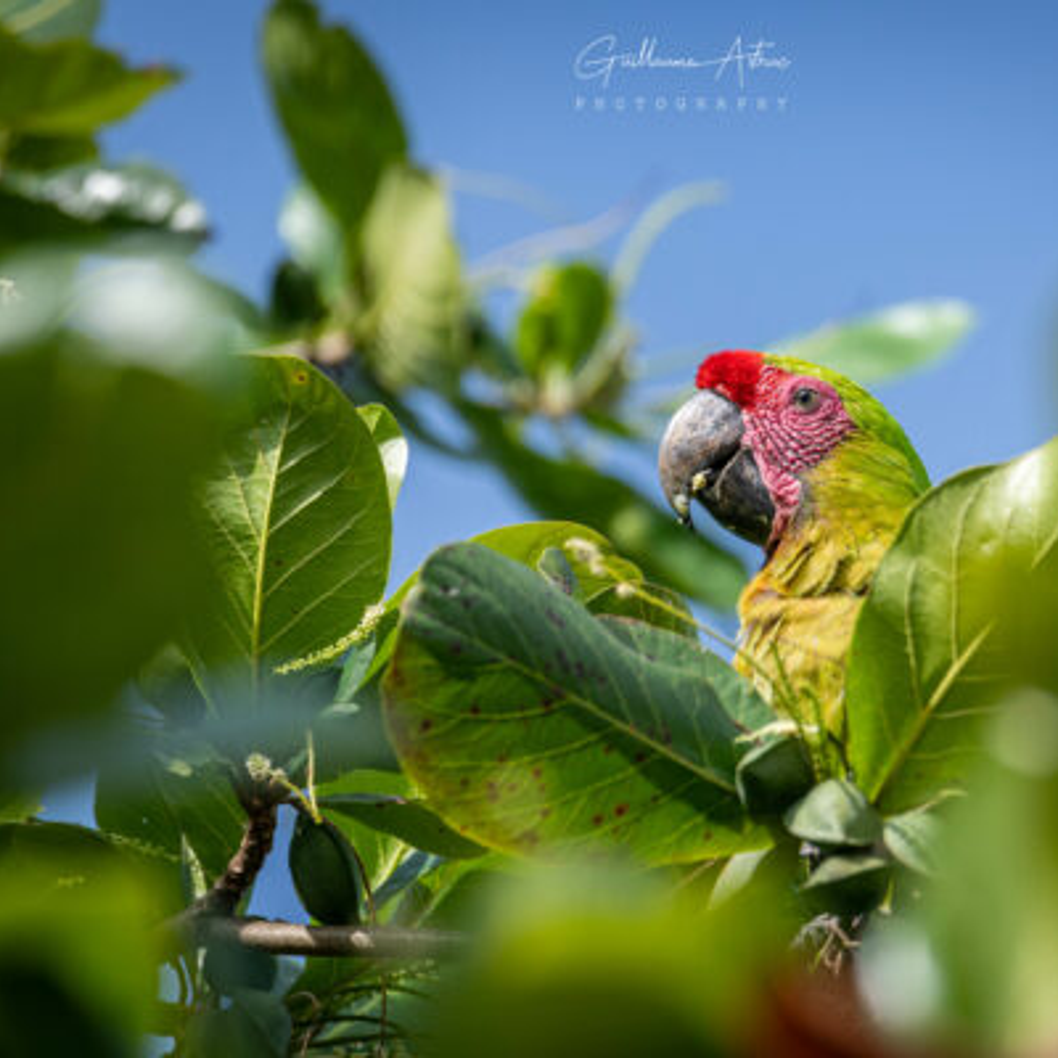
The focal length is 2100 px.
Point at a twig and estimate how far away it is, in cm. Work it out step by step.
Pixel: (326, 937)
Endpoints: (197, 932), (461, 945)
Span in pixels = sqrt((461 - 197)**2 + (945 - 932)**2) = 264 px
True span ~ 14.9 cm
Depth = focal length * true span / span in pixels = 2100 * 14.9 / 264 = 118.5 cm
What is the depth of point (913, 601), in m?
1.141
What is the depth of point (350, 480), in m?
1.250
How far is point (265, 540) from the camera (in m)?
1.254
